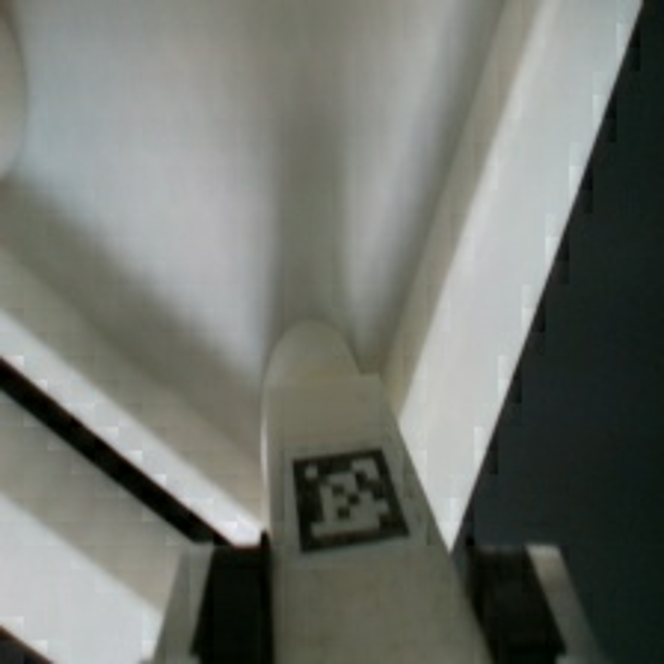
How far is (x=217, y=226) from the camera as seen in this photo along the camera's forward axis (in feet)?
0.474

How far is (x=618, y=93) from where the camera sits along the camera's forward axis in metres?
0.160

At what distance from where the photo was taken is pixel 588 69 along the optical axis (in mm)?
129

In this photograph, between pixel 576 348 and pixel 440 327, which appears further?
pixel 576 348

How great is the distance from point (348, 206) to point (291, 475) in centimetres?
7.3

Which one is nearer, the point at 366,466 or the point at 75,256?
the point at 366,466

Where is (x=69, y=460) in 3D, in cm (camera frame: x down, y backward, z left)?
(2.2, -13.5, 7.6)

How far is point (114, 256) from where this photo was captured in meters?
0.142

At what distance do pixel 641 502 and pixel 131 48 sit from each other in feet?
0.661

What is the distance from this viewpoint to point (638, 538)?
184mm

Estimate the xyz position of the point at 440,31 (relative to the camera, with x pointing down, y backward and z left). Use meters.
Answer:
(-0.052, -0.146, -0.032)

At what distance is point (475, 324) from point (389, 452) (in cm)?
4.6

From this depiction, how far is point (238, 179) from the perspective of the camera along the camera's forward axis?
0.144 metres

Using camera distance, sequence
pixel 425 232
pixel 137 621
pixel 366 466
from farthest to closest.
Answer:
pixel 425 232 > pixel 137 621 > pixel 366 466

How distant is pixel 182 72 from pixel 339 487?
0.089 meters

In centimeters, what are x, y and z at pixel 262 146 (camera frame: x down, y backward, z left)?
(-3.1, -14.4, 2.3)

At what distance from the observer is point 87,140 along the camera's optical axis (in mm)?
137

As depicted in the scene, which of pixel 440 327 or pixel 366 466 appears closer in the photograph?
pixel 366 466

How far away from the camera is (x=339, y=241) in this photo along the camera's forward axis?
15.0 centimetres

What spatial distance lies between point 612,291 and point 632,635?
0.083 m

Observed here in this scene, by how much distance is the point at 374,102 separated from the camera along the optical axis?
5.76 inches

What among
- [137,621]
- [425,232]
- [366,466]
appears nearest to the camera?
[366,466]

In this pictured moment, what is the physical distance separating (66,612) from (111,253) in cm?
5.8
